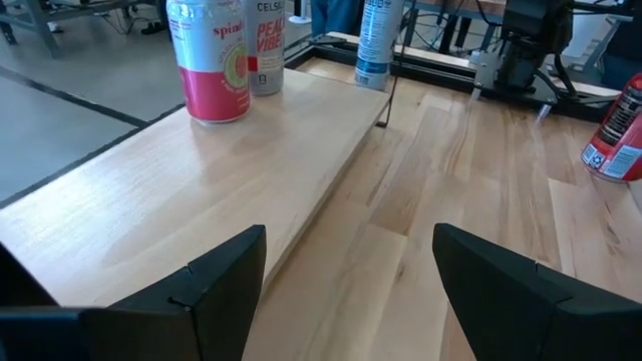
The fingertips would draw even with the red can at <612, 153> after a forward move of 265 millimeters.
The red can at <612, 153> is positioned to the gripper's right.
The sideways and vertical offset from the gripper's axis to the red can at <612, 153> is 322 millimeters right and 39 millimeters down.
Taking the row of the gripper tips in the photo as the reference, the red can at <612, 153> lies above it.
